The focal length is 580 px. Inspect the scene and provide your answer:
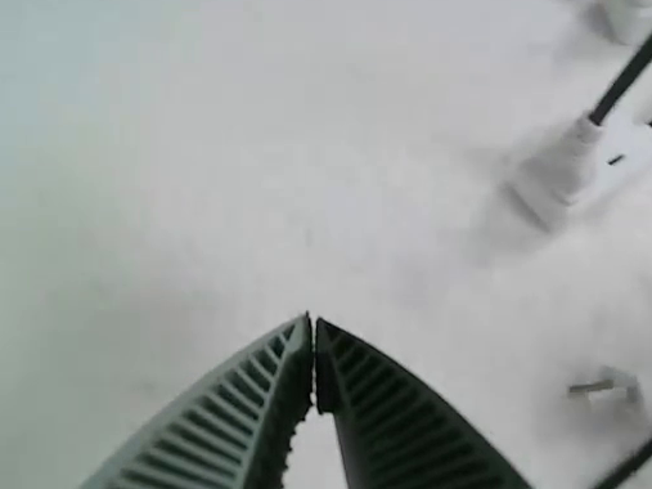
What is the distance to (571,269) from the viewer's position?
201mm

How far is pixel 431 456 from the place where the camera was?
9.6cm

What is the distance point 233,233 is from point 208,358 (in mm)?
45

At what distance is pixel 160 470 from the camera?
91 mm

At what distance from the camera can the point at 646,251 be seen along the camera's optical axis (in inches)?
7.89

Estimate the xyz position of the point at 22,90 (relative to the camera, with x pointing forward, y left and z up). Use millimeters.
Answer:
(237, 123, 62)

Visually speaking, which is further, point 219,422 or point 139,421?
point 139,421

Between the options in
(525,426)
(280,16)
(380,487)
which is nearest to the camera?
(380,487)

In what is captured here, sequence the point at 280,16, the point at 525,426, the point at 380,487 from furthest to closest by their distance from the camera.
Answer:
the point at 280,16 → the point at 525,426 → the point at 380,487

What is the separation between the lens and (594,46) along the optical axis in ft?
0.72

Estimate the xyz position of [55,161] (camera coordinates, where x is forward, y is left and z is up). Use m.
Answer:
(0.228, 0.105, 0.032)

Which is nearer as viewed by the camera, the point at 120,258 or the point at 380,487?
the point at 380,487

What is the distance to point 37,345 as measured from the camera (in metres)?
0.21

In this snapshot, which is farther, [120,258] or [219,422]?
[120,258]

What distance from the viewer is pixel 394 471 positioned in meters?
0.09

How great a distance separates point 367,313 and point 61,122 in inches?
5.59

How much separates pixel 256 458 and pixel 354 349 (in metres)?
0.03

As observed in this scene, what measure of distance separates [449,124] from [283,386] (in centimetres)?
13.9

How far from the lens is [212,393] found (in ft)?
0.35

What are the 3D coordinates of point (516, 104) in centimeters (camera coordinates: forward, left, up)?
(21.6, -7.1, 5.2)

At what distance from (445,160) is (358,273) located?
0.05 m

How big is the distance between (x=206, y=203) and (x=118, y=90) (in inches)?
2.43

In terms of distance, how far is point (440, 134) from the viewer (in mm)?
217
